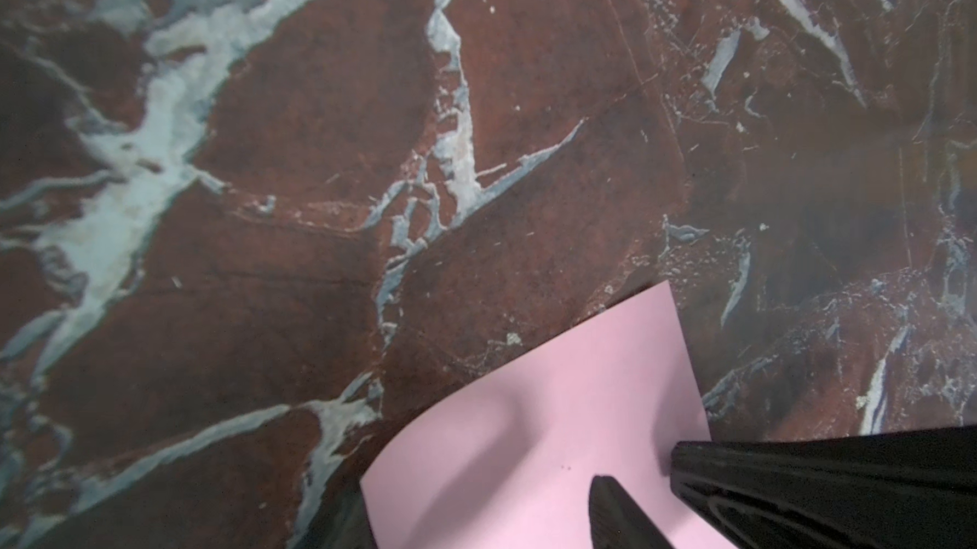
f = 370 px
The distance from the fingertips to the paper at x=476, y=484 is 1.6 cm.
